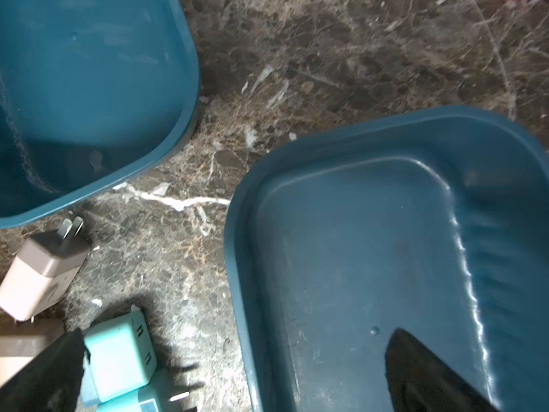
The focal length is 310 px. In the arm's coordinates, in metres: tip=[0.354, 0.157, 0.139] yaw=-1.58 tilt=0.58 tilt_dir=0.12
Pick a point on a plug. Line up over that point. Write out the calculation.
Plug: pixel (51, 256)
Where the gripper would land: (241, 292)
Offset right in the picture ≈ -0.119 m
Offset up in the picture ≈ 0.010 m
Picture right, in the arm's axes = (cos(yaw), sin(yaw)) = (cos(-1.58), sin(-1.58)) = (-0.009, -1.000)
Picture up, in the arm's axes = (-sin(yaw), cos(yaw)) = (1.000, -0.009)
Move = offset right * picture right + offset up * picture up = -0.119 * (-0.009, -1.000) + 0.010 * (1.000, -0.009) = (0.011, 0.119) m
Goal = tip + move = (0.354, 0.157) + (0.011, 0.119) = (0.365, 0.276) m
Length of the move = sqrt(0.011^2 + 0.119^2) = 0.120 m
Lined up before the move (within 0.02 m)? 0.120 >= 0.02, so no
